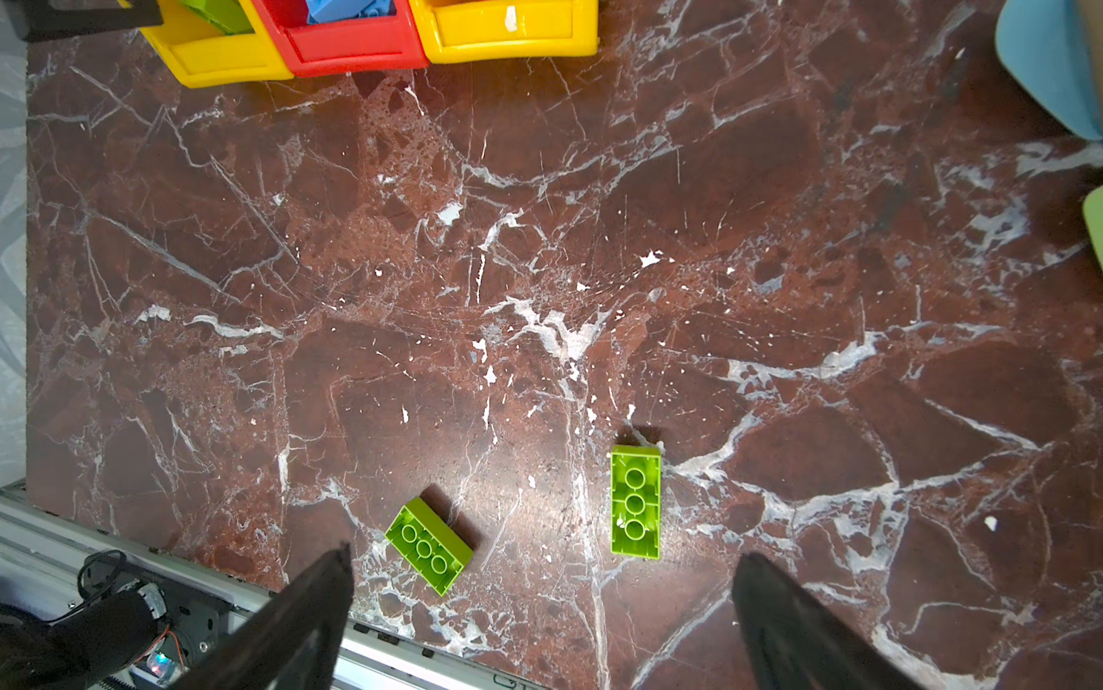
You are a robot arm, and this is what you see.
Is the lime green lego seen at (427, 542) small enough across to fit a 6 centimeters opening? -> yes
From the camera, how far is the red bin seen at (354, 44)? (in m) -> The red bin seen at (354, 44) sits about 0.281 meters away.
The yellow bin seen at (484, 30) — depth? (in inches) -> The depth is 10.0 inches.
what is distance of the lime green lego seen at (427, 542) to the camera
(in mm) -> 300 millimeters or so.
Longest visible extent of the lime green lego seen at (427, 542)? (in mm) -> It's 65 millimeters long.
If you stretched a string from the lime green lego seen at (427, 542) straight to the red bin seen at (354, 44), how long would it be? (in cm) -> My estimate is 34.9 centimeters.
